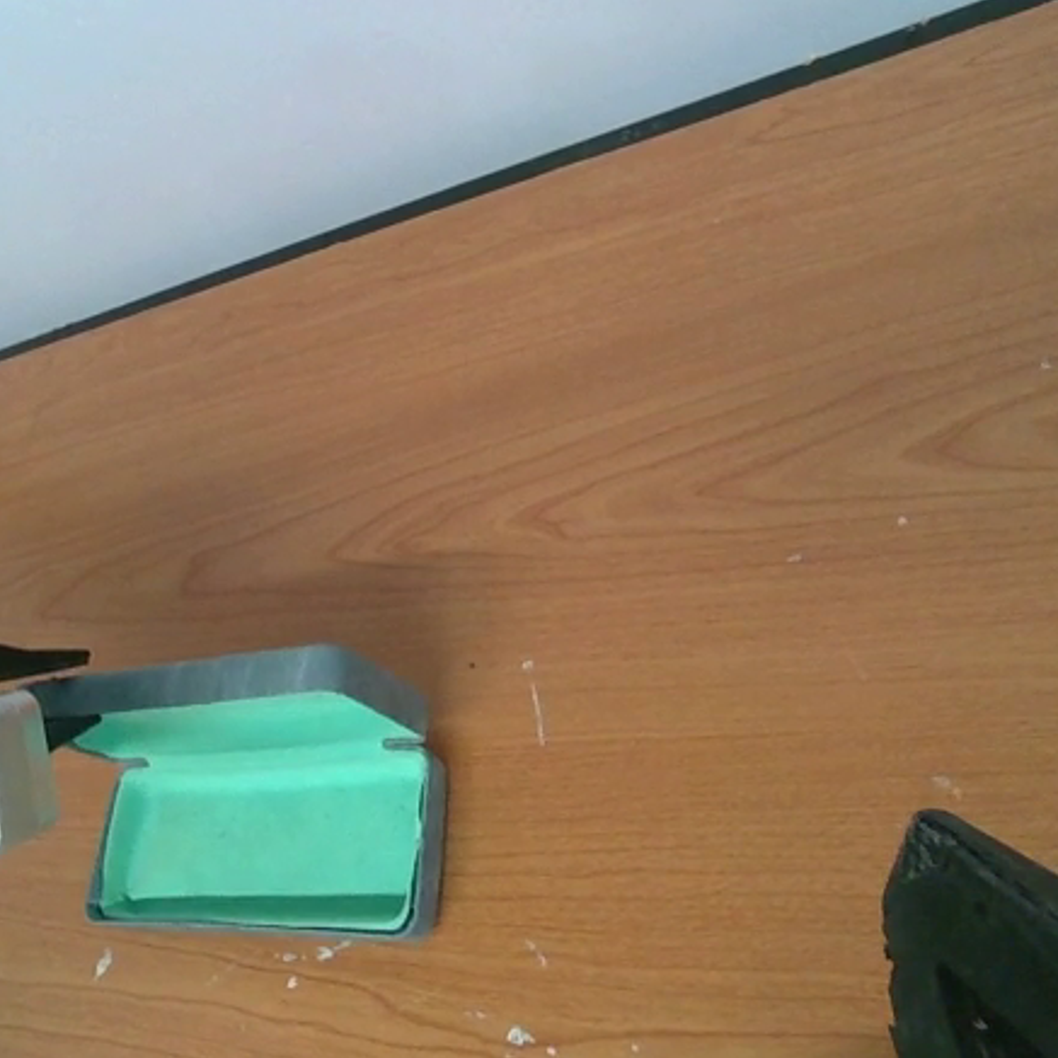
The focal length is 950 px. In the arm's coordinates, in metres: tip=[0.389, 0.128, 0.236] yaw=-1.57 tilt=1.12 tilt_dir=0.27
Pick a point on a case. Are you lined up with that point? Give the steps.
Case: pixel (415, 911)
Spot straight below the gripper: (829, 1017)
Offset right in the picture: about -0.125 m
Offset up in the picture: about 0.037 m
Picture right, in the arm's axes = (cos(yaw), sin(yaw)) = (cos(-1.57), sin(-1.57)) = (0.001, -1.000)
Picture up, in the arm's axes = (-sin(yaw), cos(yaw)) = (1.000, 0.001)
Move = offset right * picture right + offset up * picture up = -0.125 * (0.001, -1.000) + 0.037 * (1.000, 0.001) = (0.037, 0.125) m
Target = tip + move = (0.389, 0.128) + (0.037, 0.125) = (0.426, 0.253) m
Length of the move = sqrt(0.037^2 + 0.125^2) = 0.130 m
Lined up (within 0.02 m)? 0.130 >= 0.02, so no
